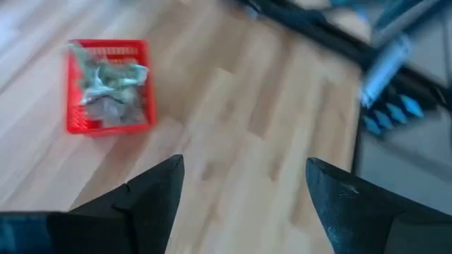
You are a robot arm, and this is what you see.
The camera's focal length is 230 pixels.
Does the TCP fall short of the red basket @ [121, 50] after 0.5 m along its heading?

Nope

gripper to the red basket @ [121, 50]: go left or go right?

Left

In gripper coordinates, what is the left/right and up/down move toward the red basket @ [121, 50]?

Left by 0.180 m / up by 0.050 m

